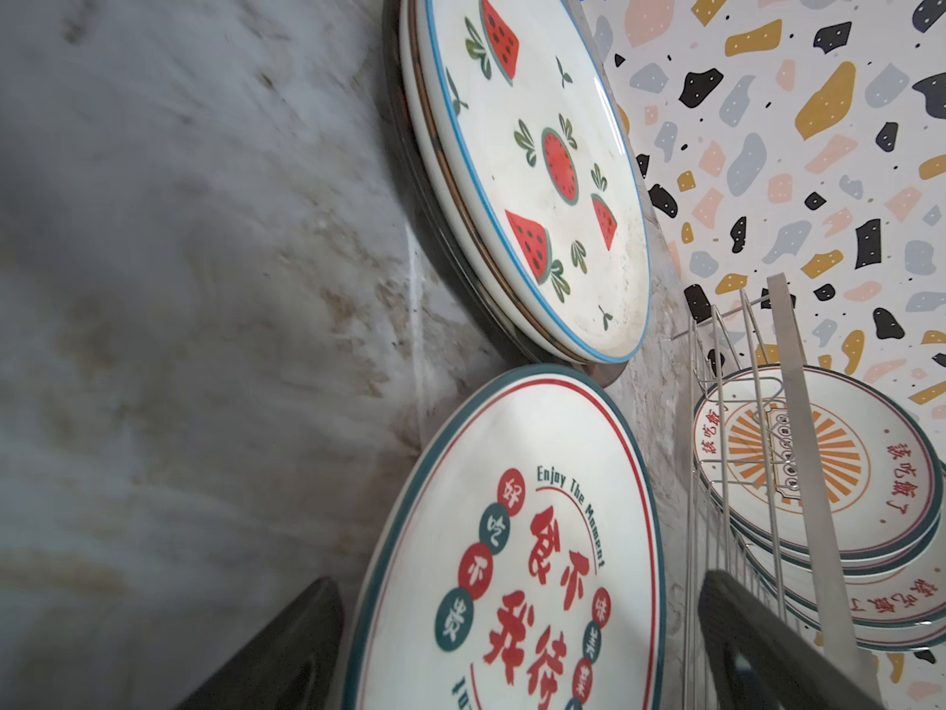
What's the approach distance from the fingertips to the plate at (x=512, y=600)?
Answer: About 0.044 metres.
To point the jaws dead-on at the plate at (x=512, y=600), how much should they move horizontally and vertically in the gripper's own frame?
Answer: 0.001 metres to the left, then 0.060 metres down.
